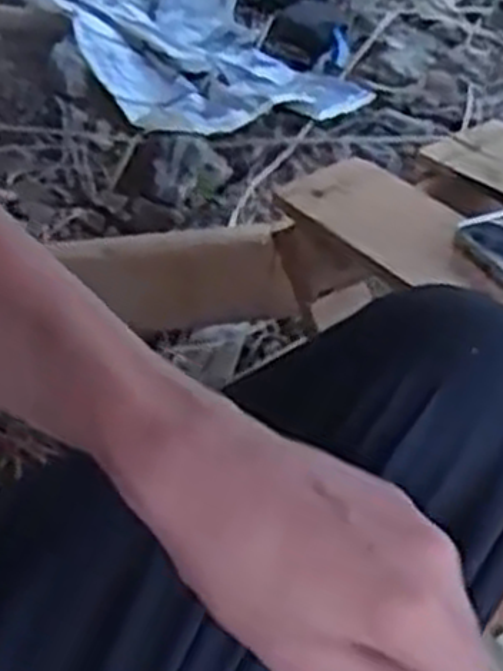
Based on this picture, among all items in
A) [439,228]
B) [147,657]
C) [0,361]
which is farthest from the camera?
[439,228]

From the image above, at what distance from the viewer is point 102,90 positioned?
1270mm

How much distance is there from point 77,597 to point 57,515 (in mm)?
38

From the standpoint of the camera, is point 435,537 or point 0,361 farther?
point 0,361

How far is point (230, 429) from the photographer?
0.35 meters

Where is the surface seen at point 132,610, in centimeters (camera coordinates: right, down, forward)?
(-5.3, 12.3, 46.8)

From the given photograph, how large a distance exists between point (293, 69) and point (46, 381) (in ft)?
3.61

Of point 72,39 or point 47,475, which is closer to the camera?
point 47,475

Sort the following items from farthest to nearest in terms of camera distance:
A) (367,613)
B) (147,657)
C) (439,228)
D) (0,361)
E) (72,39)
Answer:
(72,39)
(439,228)
(147,657)
(0,361)
(367,613)

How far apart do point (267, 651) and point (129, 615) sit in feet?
0.49

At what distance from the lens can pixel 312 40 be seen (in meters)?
1.46

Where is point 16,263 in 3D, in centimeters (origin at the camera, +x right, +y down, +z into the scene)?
(-8.7, -2.6, 40.2)

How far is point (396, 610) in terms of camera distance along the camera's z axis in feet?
1.04

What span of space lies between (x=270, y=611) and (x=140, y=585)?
156 mm

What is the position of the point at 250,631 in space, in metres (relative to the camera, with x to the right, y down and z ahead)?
(0.000, 0.095, 0.333)

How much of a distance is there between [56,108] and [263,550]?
1009mm

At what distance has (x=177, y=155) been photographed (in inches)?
46.48

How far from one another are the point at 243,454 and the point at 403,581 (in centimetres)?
6.7

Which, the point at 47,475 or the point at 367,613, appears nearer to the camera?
the point at 367,613

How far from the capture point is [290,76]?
138.6cm

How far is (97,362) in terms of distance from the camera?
367 mm

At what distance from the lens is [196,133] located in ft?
4.02

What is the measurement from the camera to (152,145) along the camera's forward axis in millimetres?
1188
